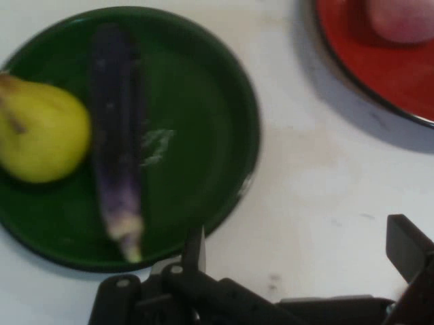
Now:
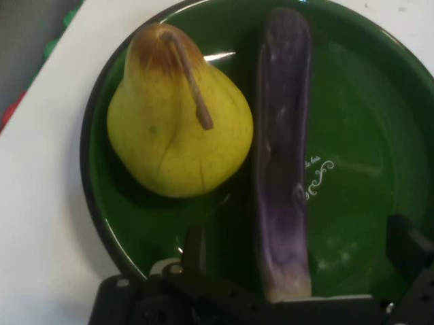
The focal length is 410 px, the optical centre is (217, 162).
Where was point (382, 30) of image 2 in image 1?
[190, 21]
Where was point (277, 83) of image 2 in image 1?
[105, 84]
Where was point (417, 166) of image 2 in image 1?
[231, 119]
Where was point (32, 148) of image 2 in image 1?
out of view
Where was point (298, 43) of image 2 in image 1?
[118, 50]
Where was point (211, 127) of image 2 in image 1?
[25, 132]
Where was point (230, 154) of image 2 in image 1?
[65, 144]
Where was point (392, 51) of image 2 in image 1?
[200, 36]
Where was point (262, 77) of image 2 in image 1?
[94, 82]
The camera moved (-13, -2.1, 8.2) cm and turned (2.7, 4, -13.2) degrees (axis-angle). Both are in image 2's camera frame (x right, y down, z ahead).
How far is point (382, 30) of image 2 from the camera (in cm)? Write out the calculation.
Match in image 1: (190, 21)
Lens distortion: small
Corrected for the turn = (190, 21) rotated by (-2.7, -4, 13.2) degrees = (192, 36)
Shift in x = 192 - 382 = -190 px
Pixels from centre = 192 - 217 = -25 px
Depth = (focal length * move right - pixels from centre * move ahead) / shift = (410 * (-13) - (-25) * 8.2) / (-190) = (-5330 - (-205)) / (-190) = -5125 / (-190) = 27.0 cm
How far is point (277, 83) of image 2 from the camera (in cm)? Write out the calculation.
Match in image 1: (105, 84)
Lens distortion: small
Corrected for the turn = (105, 84) rotated by (-2.7, -4, 13.2) degrees = (94, 75)
Shift in x = 94 - 277 = -183 px
Pixels from centre = 94 - 217 = -123 px
Depth = (focal length * move right - pixels from centre * move ahead) / shift = (410 * (-13) - (-123) * 8.2) / (-183) = (-5330 - (-1008.6)) / (-183) = -4321.4 / (-183) = 23.6 cm
